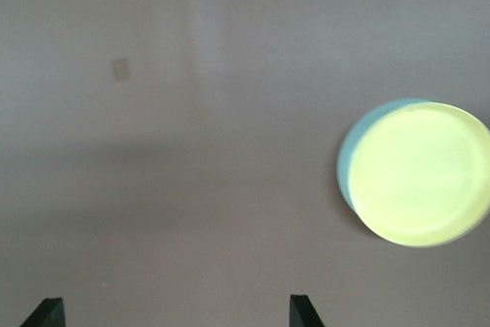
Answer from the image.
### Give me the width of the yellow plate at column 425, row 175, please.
18.5 cm.

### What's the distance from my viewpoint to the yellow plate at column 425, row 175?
49.5 cm.

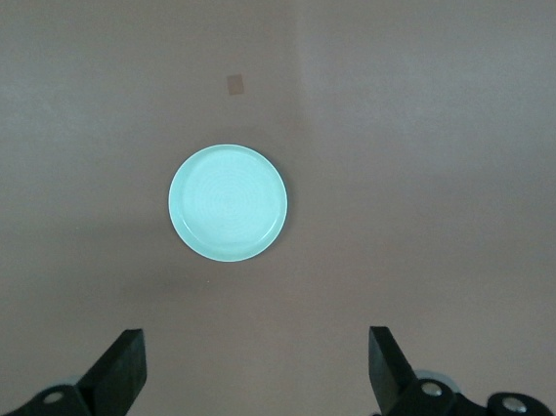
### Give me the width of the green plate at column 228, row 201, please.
18.4 cm.

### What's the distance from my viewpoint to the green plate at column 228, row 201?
60.2 cm.

